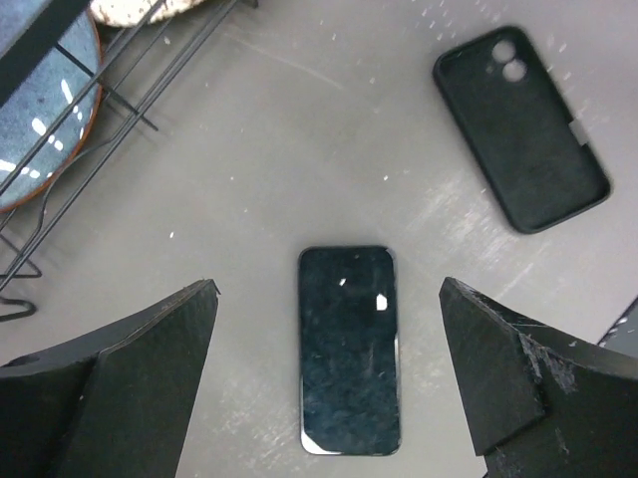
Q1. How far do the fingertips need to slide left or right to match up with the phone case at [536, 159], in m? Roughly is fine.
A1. 0.16 metres right.

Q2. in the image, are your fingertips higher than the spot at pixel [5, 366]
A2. Yes.

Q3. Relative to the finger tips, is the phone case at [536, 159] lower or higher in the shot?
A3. Higher.

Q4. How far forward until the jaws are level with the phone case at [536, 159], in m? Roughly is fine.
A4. ~0.15 metres.

